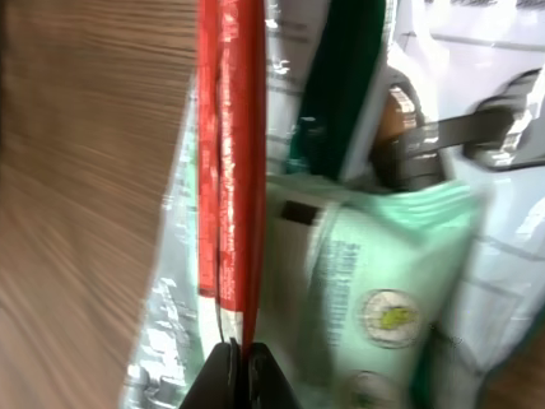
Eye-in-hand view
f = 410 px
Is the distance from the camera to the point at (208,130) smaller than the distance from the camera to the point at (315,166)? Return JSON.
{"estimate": true}
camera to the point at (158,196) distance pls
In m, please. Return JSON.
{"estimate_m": 0.193}
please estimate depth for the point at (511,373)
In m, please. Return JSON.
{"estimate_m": 0.108}
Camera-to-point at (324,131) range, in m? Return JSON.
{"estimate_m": 0.122}
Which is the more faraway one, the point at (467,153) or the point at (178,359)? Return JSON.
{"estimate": "point at (178,359)"}
